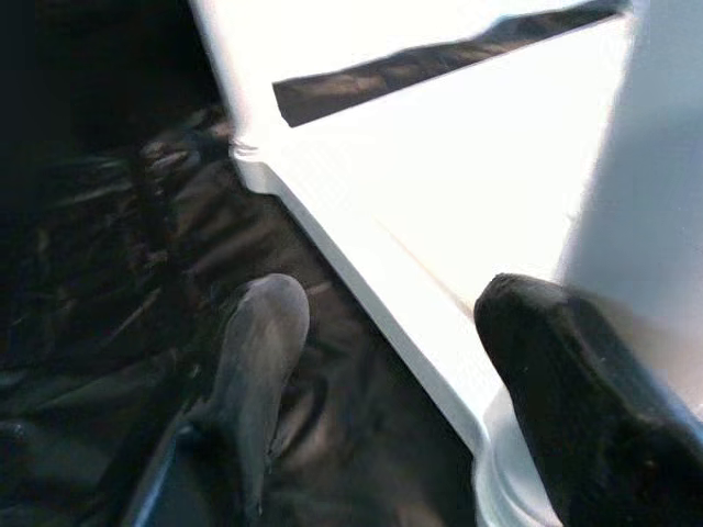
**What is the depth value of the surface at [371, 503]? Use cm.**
It's 18 centimetres away.

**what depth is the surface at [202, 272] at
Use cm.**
28 centimetres.

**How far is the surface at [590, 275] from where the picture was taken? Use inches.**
About 3 inches.

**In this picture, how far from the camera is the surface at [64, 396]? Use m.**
The surface at [64, 396] sits about 0.23 metres away.

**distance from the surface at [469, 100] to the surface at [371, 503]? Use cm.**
About 31 centimetres apart.

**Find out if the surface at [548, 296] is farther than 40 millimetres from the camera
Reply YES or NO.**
YES.

